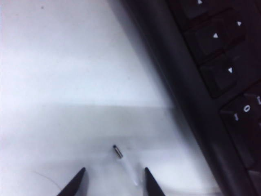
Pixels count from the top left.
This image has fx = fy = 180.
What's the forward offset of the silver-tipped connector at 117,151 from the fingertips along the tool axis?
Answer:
14 millimetres.
